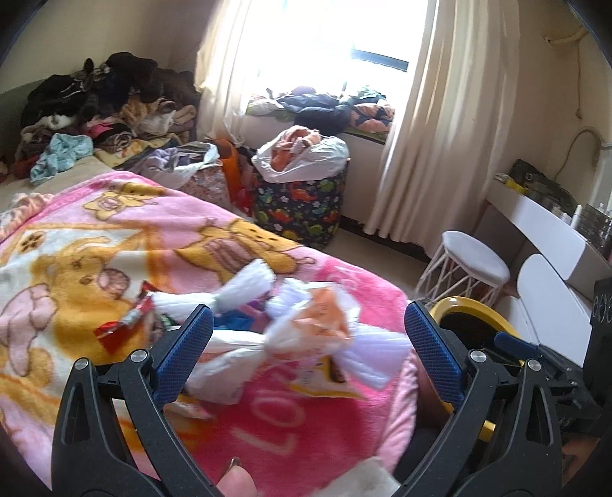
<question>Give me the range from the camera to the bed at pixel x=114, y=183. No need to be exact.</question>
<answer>50 cm</answer>
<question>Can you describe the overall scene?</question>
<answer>This is a cluttered bedroom lit by a bright window with cream curtains. Plastic bags and wrappers lie on the bed, and clothes are heaped behind it and on the windowsill. A gripper reaches in from the bottom of the view.</answer>
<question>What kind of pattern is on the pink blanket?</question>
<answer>Yellow cartoon animals</answer>
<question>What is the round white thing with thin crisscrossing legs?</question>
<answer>It is a stool.</answer>
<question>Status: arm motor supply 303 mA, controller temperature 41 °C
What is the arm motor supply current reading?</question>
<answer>303 mA</answer>
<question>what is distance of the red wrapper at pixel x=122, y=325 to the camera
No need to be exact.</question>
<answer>17 cm</answer>
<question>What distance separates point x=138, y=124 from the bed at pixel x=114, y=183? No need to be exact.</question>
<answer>101 cm</answer>
